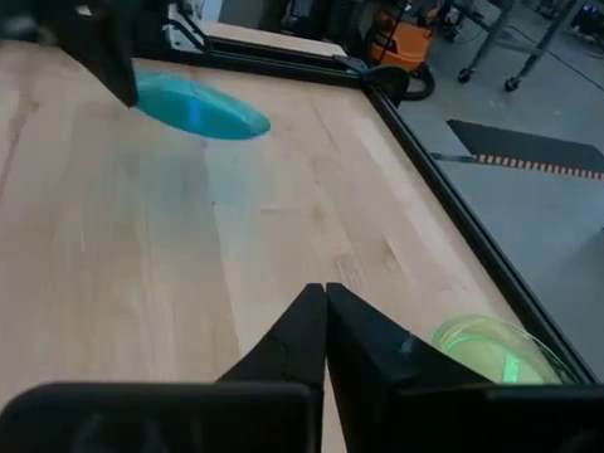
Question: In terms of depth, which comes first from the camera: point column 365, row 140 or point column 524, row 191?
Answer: Point column 365, row 140.

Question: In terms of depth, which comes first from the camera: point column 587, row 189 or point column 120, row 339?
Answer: Point column 120, row 339.

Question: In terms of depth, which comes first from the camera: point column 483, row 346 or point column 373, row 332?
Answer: Point column 373, row 332.

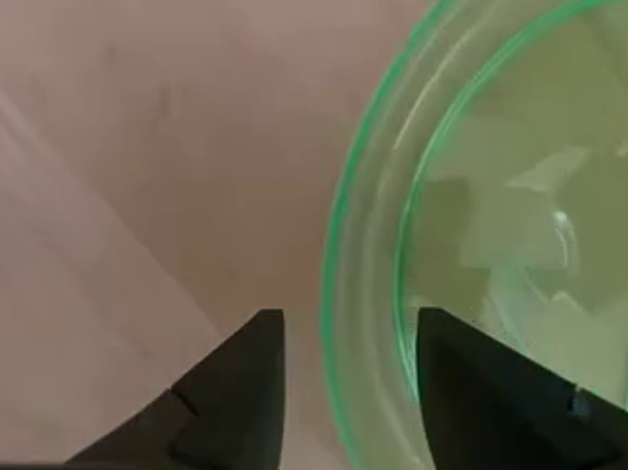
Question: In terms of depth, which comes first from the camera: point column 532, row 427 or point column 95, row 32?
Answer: Point column 532, row 427.

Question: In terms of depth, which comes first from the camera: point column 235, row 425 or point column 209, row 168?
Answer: Point column 235, row 425.

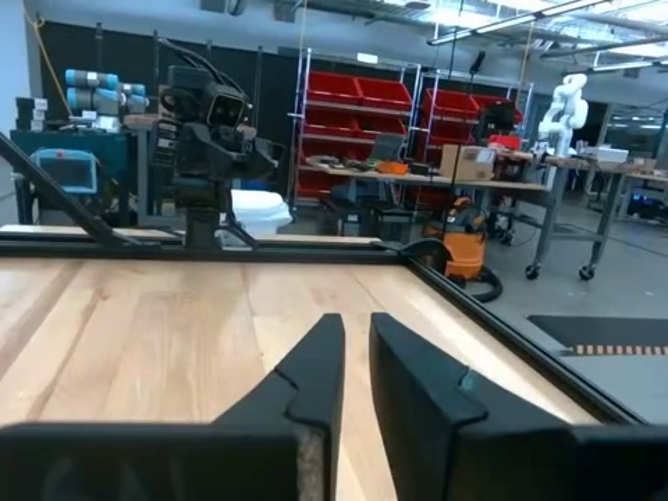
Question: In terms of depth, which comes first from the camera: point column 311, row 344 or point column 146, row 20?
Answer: Point column 311, row 344.

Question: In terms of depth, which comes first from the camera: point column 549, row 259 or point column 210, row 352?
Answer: Point column 210, row 352.

